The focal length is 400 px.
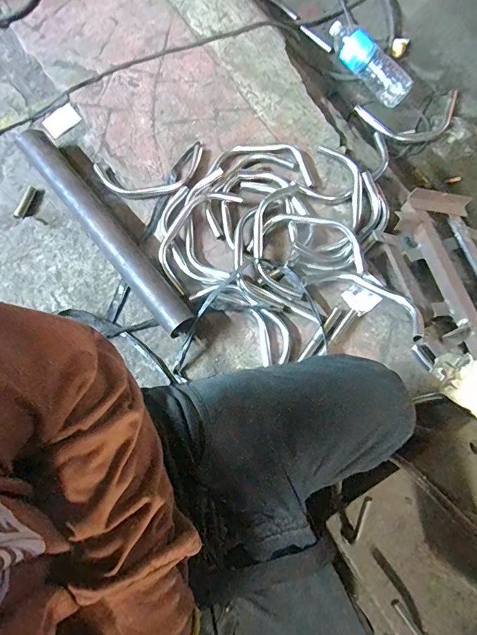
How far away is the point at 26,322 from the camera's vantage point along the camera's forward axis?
0.25 m

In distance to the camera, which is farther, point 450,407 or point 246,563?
point 450,407

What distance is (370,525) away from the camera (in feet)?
1.99

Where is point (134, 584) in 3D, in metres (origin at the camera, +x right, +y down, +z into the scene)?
(-0.069, 0.176, 0.261)

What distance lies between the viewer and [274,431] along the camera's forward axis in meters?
0.46

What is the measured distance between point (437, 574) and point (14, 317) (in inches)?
26.53

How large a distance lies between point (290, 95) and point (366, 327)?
0.54m

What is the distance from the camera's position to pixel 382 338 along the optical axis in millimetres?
744

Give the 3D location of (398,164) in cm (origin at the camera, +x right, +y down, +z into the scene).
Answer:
(39.8, -38.1, 98.5)

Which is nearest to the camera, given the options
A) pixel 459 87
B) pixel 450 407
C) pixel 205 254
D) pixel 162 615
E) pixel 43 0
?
pixel 162 615

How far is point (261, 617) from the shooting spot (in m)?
0.45

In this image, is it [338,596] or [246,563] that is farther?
[338,596]

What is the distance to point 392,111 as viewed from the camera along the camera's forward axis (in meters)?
1.02

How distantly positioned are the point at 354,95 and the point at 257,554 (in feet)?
3.55

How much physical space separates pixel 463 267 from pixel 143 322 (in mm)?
634

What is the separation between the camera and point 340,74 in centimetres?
103.9

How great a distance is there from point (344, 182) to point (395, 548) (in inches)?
26.25

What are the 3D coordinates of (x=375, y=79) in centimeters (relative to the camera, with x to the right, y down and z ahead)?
(34.5, -60.0, 99.8)

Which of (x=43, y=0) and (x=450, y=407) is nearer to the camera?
(x=450, y=407)

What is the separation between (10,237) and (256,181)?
0.52 m

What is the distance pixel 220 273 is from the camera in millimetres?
776

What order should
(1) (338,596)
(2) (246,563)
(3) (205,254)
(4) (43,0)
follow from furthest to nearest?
(4) (43,0) > (3) (205,254) > (1) (338,596) > (2) (246,563)

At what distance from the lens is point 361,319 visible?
75.0cm
